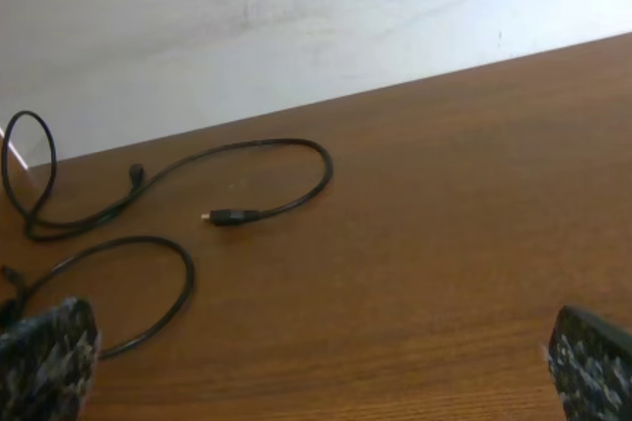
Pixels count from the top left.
Prompt: How much approach distance remains between the fingertips and the small plug at (223,217)? A rough figure will do.
Response: approximately 29 centimeters

Prompt: Compared with the jaws, is the small plug at (223,217) on the left or the right?
Response: left

